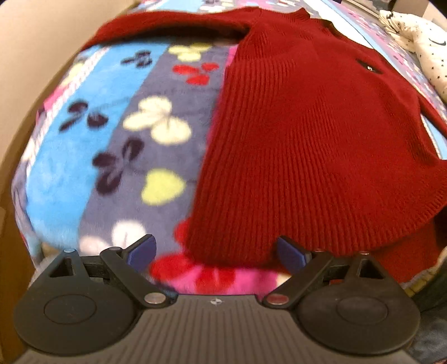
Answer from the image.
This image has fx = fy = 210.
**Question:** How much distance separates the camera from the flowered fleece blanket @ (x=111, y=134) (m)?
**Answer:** About 0.193 m from the camera.

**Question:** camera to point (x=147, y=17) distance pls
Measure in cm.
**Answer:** Somewhere near 24.9 cm.

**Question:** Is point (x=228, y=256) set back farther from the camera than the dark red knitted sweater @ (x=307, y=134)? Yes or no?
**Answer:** No

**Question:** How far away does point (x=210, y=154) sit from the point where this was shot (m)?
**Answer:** It's about 0.171 m away.

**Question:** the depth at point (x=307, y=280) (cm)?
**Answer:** Roughly 7.0 cm from the viewpoint.

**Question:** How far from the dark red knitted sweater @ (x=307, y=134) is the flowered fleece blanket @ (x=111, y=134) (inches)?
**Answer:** Just about 8.1 in.

